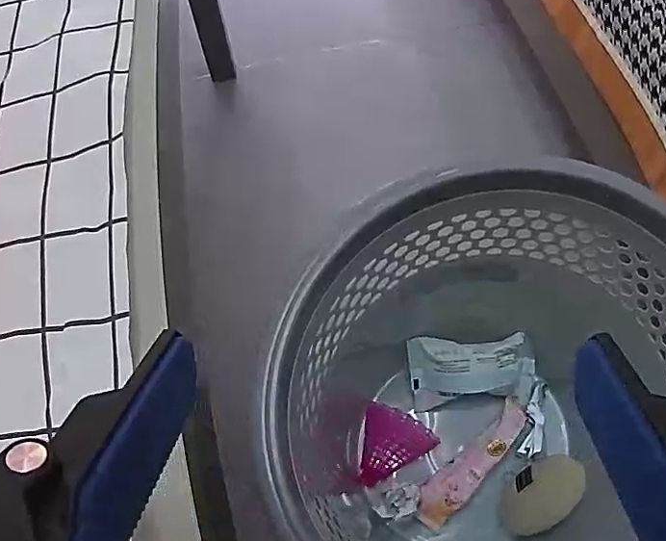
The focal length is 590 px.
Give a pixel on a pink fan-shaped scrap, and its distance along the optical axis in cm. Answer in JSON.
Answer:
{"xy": [386, 442], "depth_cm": 48.3}

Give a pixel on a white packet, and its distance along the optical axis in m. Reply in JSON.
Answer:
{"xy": [468, 362], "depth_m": 0.470}

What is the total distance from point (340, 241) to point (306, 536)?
140 millimetres

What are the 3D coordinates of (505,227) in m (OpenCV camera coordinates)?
(0.103, -0.024, 0.342)

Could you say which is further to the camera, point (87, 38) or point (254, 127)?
point (254, 127)

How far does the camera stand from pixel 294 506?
0.244 metres

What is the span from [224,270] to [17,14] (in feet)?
2.488

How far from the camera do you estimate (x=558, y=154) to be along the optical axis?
1137 mm

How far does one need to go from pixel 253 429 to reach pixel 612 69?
735mm

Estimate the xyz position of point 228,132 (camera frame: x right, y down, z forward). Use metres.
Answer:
(-0.220, -0.282, 1.192)

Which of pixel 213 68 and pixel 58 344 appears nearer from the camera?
pixel 58 344

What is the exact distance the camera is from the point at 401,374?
51.1 cm

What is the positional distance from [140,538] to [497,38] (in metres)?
1.319

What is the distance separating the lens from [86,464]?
0.267ft

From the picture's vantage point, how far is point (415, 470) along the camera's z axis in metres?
0.477

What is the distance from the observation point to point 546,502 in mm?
426

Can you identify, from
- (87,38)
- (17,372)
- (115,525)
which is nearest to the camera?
(115,525)

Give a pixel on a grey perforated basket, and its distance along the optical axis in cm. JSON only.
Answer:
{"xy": [512, 194], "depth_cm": 31.3}

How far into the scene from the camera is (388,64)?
1.250 metres

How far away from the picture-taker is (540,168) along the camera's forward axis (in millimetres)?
294
